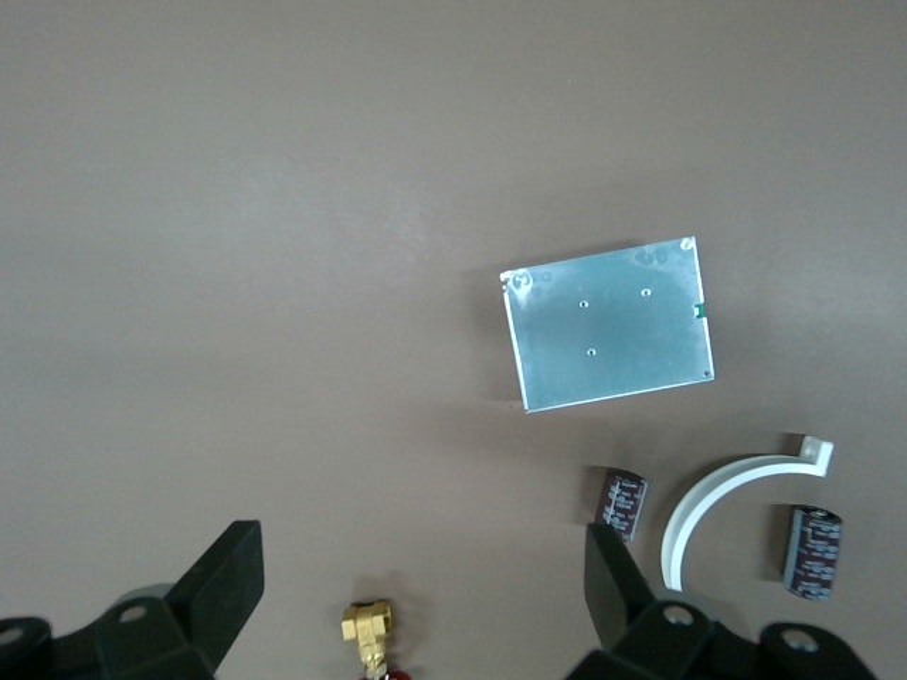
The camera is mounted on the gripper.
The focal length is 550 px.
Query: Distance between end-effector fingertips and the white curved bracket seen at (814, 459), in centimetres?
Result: ~35 cm
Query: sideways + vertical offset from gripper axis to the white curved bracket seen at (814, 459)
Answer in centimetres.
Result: right by 27 cm; down by 4 cm
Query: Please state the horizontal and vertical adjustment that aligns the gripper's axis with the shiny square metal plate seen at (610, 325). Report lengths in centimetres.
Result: right by 11 cm; up by 6 cm
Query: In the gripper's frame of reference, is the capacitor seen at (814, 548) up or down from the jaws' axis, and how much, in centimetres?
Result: down by 10 cm
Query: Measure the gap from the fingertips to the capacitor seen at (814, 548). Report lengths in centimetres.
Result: ~36 cm
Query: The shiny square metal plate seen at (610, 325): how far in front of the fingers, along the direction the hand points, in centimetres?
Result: ~21 cm
